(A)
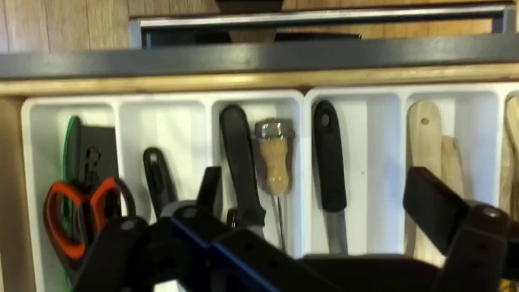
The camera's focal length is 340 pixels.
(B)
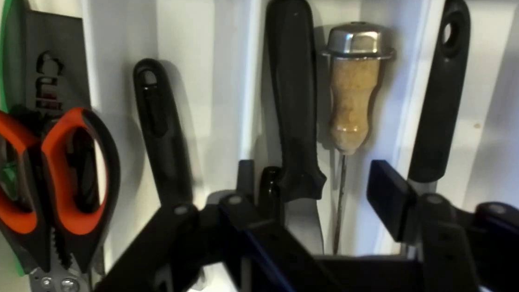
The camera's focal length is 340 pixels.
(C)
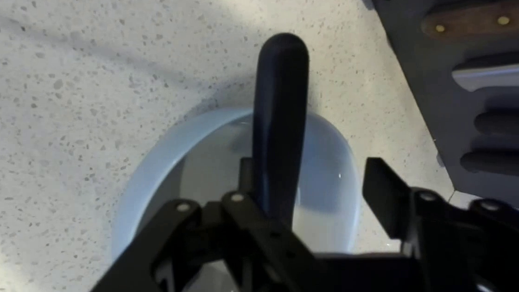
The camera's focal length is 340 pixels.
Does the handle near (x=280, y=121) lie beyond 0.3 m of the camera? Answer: no
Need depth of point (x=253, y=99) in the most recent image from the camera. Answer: 0.265 m
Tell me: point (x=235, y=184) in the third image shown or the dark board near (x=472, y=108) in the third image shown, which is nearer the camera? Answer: point (x=235, y=184) in the third image shown
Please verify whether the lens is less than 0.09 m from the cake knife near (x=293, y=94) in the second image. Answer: no
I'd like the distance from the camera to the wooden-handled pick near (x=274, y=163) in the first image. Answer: 0.350 m
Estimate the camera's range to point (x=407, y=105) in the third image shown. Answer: 0.393 m
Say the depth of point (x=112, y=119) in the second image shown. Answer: 0.216 m
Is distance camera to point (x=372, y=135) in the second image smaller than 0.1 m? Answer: no
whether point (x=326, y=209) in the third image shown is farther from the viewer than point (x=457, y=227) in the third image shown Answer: yes
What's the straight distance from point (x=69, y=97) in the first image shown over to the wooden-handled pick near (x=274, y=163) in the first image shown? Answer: 0.222 m
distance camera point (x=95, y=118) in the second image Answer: 0.193 m
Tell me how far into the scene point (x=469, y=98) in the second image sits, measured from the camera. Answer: 0.240 m
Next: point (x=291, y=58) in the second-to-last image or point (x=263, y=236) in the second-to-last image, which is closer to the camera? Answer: point (x=263, y=236) in the second-to-last image
